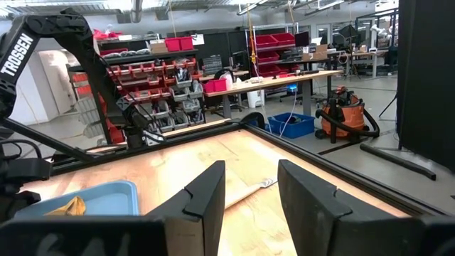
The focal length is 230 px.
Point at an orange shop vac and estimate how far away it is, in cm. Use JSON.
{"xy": [343, 111], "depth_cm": 240.0}
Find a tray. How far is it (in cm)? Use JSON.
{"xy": [109, 198], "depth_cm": 48.6}
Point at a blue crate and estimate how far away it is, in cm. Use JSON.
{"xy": [299, 129], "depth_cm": 288.7}
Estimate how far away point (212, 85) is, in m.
2.40
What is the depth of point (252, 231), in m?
0.35
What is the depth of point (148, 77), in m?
2.18
